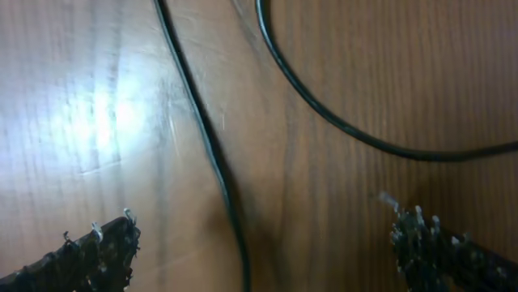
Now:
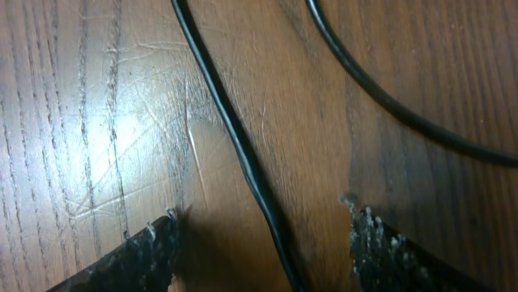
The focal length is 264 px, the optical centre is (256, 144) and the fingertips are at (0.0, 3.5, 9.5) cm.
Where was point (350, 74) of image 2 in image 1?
[290, 81]
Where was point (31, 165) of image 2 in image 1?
[53, 135]
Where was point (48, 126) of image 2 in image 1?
[66, 107]
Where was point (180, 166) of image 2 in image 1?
[162, 141]
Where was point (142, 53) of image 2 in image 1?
[137, 57]
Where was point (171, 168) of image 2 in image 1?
[155, 142]
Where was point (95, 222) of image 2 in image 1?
[99, 179]
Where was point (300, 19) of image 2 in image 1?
[255, 36]
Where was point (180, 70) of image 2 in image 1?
[164, 71]
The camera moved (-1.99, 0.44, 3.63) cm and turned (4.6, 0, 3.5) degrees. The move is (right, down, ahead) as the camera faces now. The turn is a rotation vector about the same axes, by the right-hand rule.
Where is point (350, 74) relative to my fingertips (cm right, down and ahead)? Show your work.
Match in image 1: (290, 81)
Lens distortion: small
Without the rotation = (290, 81) rotated by (-4.6, 0, -3.5) degrees = (286, 101)
Parallax in x = 286 − 350 = -64 px
Pixels from centre = 286 − 256 = 30 px
Depth = (focal length × move right − pixels from centre × move ahead) ÷ parallax = (264 × (-1.99) − 30 × 3.63) ÷ (-64) = (-525.36 − 108.9) ÷ (-64) = -634.26 ÷ (-64) = 9.9 cm
Right of the camera = (x − centre x) × depth ÷ focal length = (350 − 256) × 9.9 ÷ 264 = 3.5 cm
Down from the camera = (y − centre y) × depth ÷ focal length = (74 − 144) × 9.9 ÷ 264 = -2.6 cm
Offset = (right, down, depth) − fingertips = (3.5, -2.6, 9.9) − (0.0, 3.5, 9.5) = (3.5, -6.1, 0.4) cm
Between the fingers? no
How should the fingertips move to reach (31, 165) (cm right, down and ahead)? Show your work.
Match in image 1: (53, 135)
Lens distortion: small
Without the rotation = (53, 135) rotated by (-4.6, 0, -3.5) degrees = (53, 169)
Parallax in x = 53 − 31 = 22 px
Pixels from centre = 53 − 256 = -203 px
Depth = (focal length × move right − pixels from centre × move ahead) ÷ parallax = (264 × (-1.99) − (-203) × 3.63) ÷ 22 = (-525.36 − (-736.89)) ÷ 22 = 211.53 ÷ 22 = 9.6 cm
Right of the camera ≈ -8.4 cm
Down from the camera ≈ 0.8 cm
Offset = (right, down, depth) − fingertips = (-8.4, 0.8, 9.6) − (0.0, 3.5, 9.5) = (-8.4, -2.7, 0.1) cm
Between the fingers? no
